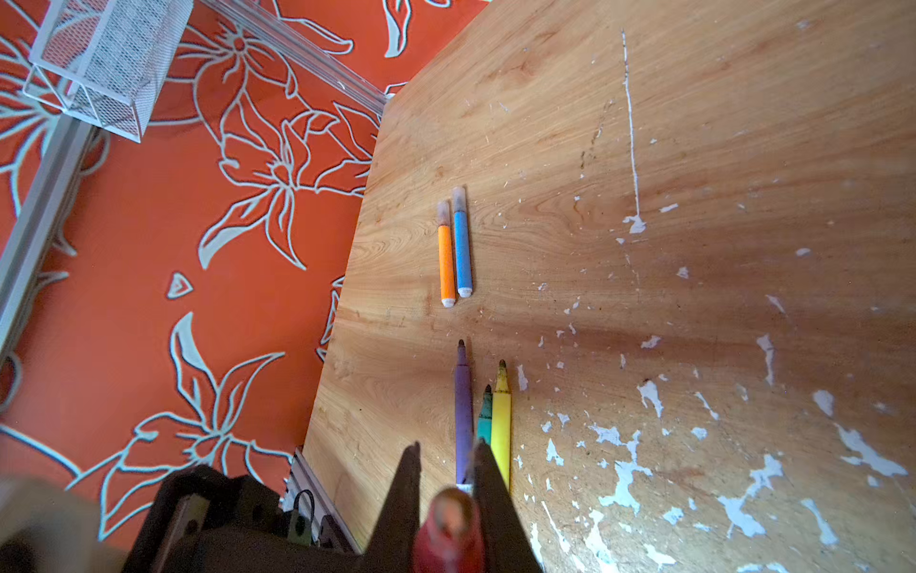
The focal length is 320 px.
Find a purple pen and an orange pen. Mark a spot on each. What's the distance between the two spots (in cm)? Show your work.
Purple pen: at (463, 371), depth ~ 31.1 cm
Orange pen: at (446, 265), depth ~ 37.5 cm
Gap across the image ~ 9.9 cm
Depth gap = 37.5 - 31.1 = 6.4 cm
Distance = sqrt(gap across the image**2 + depth gap**2) = sqrt(9.9**2 + 6.4**2) = 11.8 cm
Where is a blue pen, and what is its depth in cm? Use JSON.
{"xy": [459, 199], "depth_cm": 39.3}
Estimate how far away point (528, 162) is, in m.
0.33
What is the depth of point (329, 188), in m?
0.70
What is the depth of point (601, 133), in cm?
26.7
